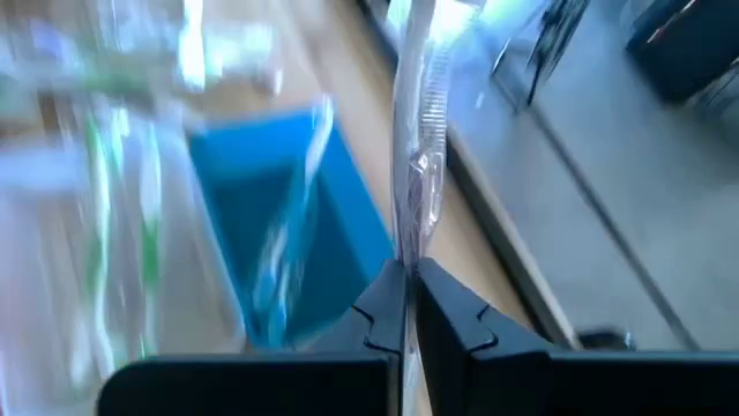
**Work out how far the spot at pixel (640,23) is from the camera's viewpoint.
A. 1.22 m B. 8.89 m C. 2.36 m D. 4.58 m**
C

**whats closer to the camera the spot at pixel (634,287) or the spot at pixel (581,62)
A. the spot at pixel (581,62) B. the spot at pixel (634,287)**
B

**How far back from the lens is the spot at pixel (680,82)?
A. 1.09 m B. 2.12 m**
B

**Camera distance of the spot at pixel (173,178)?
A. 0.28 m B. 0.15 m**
A

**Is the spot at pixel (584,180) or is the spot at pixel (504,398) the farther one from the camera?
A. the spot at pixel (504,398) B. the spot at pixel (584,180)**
B

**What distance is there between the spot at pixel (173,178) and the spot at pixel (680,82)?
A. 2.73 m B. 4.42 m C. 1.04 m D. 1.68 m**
A

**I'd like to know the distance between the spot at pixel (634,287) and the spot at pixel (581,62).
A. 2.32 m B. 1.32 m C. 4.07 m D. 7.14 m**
B

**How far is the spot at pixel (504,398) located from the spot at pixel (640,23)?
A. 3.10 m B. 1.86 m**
A

